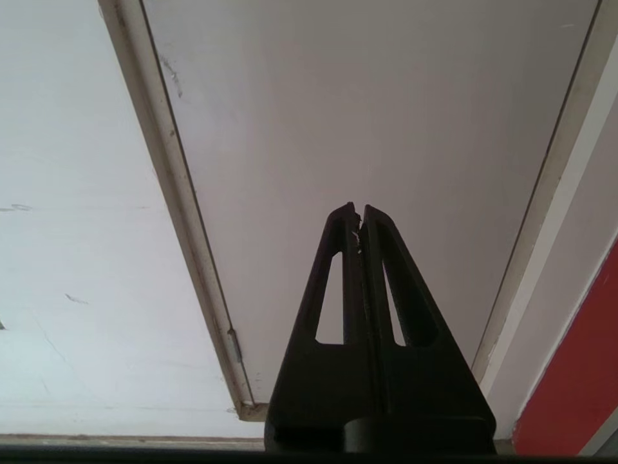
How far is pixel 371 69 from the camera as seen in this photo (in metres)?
0.49

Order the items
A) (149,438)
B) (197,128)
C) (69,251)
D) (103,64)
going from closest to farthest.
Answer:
(103,64) < (197,128) < (69,251) < (149,438)

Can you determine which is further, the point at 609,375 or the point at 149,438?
the point at 149,438

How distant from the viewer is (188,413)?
38.43 inches

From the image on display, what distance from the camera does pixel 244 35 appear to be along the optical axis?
0.48m

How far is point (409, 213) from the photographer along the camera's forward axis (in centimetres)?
61.6

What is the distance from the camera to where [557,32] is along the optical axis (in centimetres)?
45.4

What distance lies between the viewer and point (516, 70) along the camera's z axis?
0.48 metres

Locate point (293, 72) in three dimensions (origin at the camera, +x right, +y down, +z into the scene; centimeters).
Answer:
(-1.8, -18.9, 49.8)

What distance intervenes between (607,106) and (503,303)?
37.4 centimetres

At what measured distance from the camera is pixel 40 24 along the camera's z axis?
1.490 feet

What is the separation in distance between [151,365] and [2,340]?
11.30 inches

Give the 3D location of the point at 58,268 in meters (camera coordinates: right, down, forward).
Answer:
(-0.404, 0.059, 0.686)

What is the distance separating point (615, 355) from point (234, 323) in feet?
2.03

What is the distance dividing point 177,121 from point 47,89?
0.482 ft

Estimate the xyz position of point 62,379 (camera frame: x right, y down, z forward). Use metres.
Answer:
(-0.528, 0.316, 0.905)

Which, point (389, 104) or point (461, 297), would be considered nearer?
point (389, 104)

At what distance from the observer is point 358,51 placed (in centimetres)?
47.9

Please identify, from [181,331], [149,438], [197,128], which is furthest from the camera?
[149,438]

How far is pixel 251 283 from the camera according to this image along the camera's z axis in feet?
2.39

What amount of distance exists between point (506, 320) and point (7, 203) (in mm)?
827

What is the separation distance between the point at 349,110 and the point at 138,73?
0.843ft

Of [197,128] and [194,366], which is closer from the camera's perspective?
[197,128]
